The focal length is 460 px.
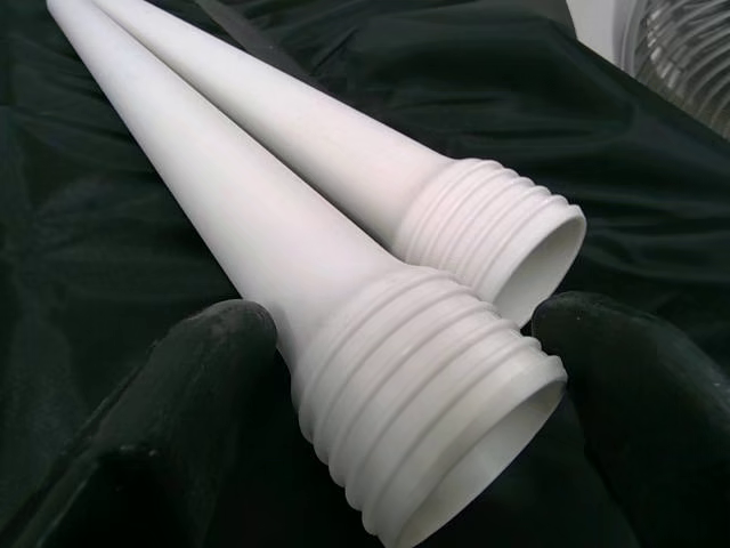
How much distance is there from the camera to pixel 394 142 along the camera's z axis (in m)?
0.122

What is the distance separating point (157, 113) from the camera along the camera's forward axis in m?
0.149

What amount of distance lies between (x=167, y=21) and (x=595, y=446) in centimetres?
22.9

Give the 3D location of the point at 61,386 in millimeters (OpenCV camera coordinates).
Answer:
(-74, 28, 111)

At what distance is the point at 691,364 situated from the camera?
0.062 meters

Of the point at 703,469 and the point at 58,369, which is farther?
the point at 58,369

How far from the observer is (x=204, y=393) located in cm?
6.6

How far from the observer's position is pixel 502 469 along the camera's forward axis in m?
0.092

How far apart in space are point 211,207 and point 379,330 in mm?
70

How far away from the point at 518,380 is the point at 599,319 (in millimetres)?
20

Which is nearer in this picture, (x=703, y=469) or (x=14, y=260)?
(x=703, y=469)

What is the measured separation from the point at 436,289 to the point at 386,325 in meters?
0.011

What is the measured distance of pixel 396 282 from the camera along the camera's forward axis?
81 millimetres

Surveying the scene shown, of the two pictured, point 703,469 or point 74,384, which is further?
point 74,384

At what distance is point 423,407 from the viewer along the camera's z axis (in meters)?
0.068

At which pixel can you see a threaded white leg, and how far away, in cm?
[376, 354], 7.5 cm

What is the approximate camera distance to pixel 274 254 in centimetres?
10.3

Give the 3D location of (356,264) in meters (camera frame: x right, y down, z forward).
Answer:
(-0.002, -0.001, 0.091)
